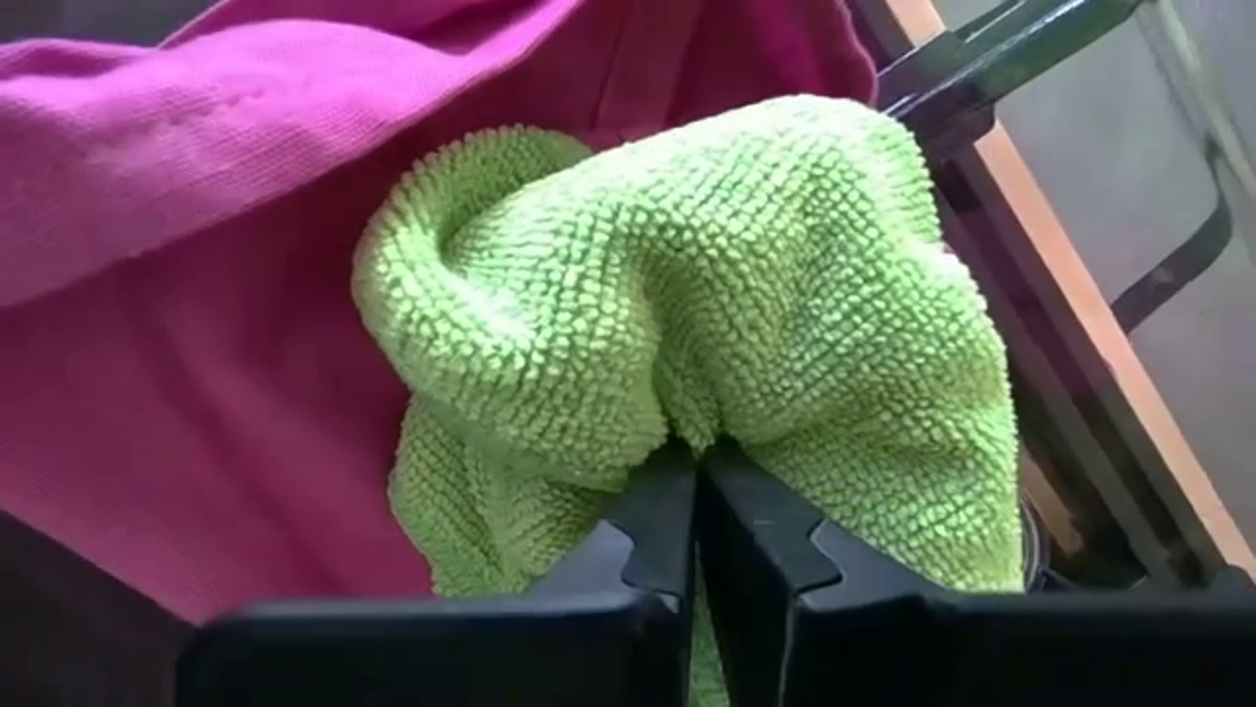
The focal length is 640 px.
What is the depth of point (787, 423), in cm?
9.5
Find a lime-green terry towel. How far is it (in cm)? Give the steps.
Pixel: (699, 281)
Edges: (384, 349), (1000, 342)
Size in pixels = √((1000 - 384)² + (349 - 342)²) = 616 px
True size ≈ 9.1 cm
Depth = focal length · true size / size in pixels = 640 · 9.1 / 616 = 9.5 cm
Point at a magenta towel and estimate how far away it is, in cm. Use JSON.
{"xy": [207, 154], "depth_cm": 8.3}
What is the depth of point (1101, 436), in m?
0.168
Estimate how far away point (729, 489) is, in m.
0.083
